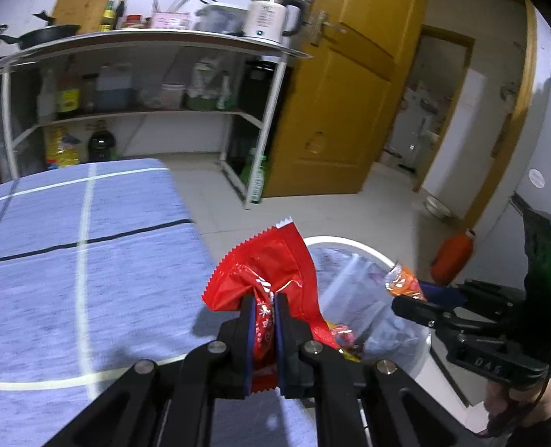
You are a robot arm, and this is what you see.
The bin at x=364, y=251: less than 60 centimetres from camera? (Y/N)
Y
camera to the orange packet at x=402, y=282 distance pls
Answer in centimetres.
17.4 centimetres
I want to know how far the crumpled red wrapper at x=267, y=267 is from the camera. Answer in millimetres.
124 millimetres
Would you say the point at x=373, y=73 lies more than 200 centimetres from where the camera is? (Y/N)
N
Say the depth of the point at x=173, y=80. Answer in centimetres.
93.4 centimetres
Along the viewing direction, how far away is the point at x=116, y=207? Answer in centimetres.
25.8 centimetres
